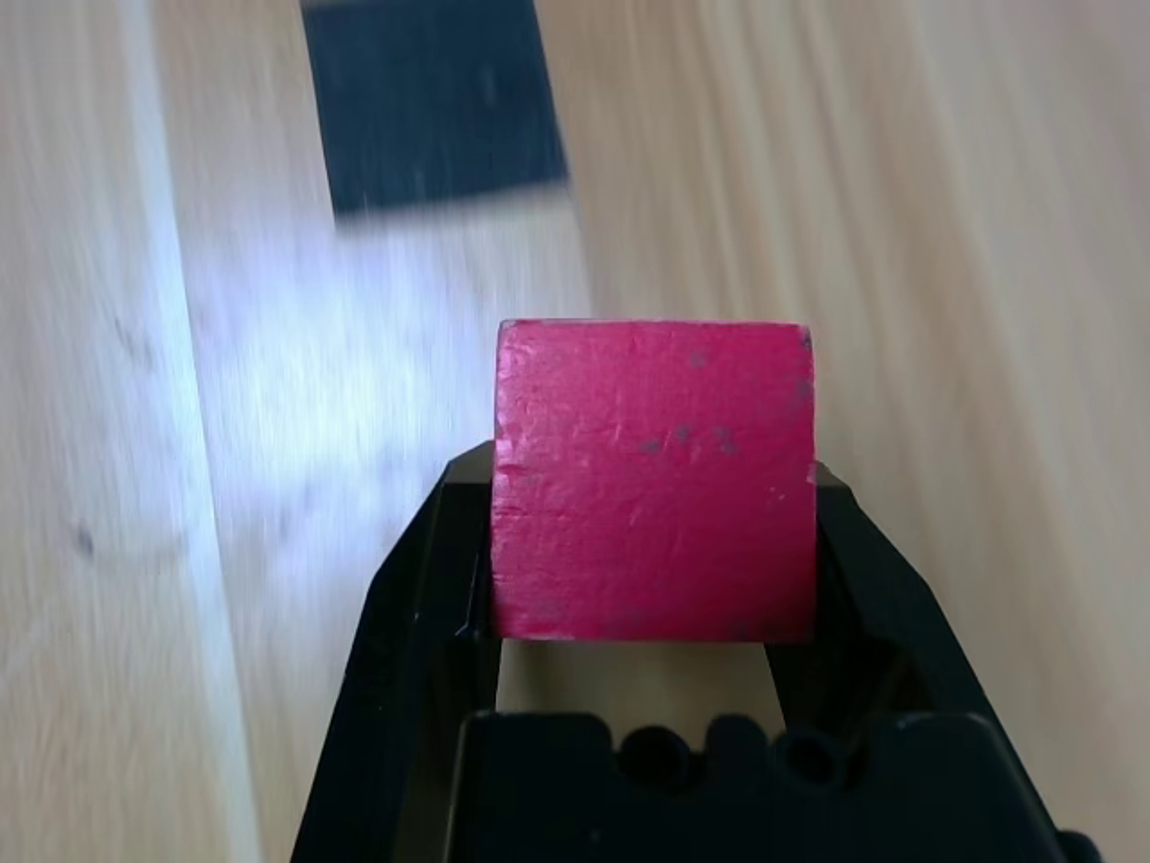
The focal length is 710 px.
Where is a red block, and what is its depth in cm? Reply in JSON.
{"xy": [654, 480], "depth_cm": 8.9}
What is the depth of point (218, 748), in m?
0.12
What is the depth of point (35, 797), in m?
0.12
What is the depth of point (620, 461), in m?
0.09
